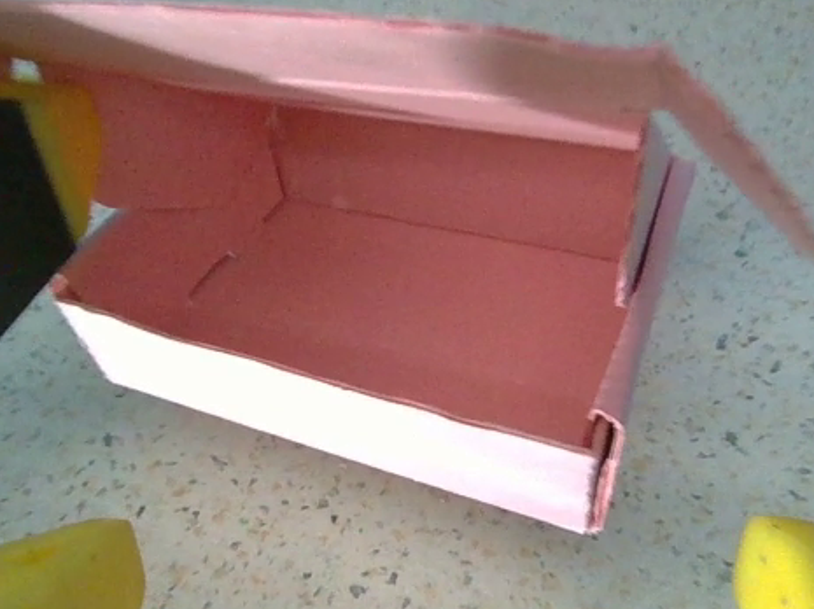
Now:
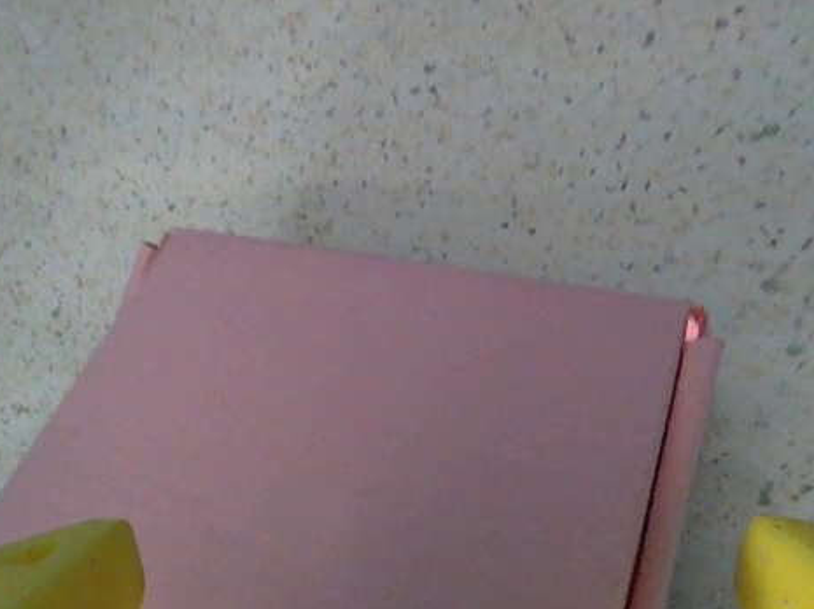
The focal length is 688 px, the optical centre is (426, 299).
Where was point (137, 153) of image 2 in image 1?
hidden
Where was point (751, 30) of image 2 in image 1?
[705, 76]
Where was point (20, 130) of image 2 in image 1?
hidden
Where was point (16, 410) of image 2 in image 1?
hidden
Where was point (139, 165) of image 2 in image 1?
hidden
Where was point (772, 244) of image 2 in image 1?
[722, 192]
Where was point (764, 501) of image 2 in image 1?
[721, 346]
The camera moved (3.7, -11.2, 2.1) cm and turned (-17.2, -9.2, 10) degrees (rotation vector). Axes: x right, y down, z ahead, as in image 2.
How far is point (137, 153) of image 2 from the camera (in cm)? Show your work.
In image 1: hidden, so can't triangulate
Depth by eye ≈ 27.6 cm
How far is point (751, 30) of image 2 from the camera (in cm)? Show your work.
In image 1: (705, 76)
Lens distortion: small
With the camera's turn undone = (705, 76) rotated by (17.2, 9.2, -10) degrees = (835, -294)
Parallax in y = -294 - 30 = -324 px
Pixels from centre = -294 - 299 = -593 px
Depth = (focal length × move down - pixels from centre × move ahead) / parallax = (688 × (-11.2) - (-593) × 2.1) / (-324) = (-7705.6 - (-1245.3)) / (-324) = -6460.3 / (-324) = 19.9 cm
